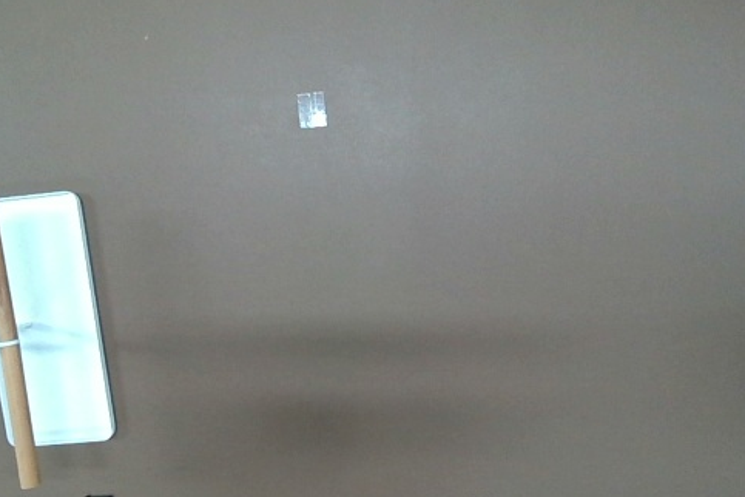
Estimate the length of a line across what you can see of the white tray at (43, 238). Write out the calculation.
Real size ≈ 23.6 cm
Edge pixels: (37, 195), (75, 442)
Size in pixels = √((75 - 37)² + (442 - 195)²) = 250 px
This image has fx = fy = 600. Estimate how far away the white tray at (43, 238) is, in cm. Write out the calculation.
Distance = focal length × real size / size in pixels = 600 × 23.6 / 250 = 56.6 cm
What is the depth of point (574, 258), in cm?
53.4
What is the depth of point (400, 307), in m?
0.548
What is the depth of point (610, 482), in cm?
56.1
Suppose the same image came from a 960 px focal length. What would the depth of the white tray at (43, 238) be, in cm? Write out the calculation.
Distance = focal length × real size / size in pixels = 960 × 23.6 / 250 = 90.6 cm
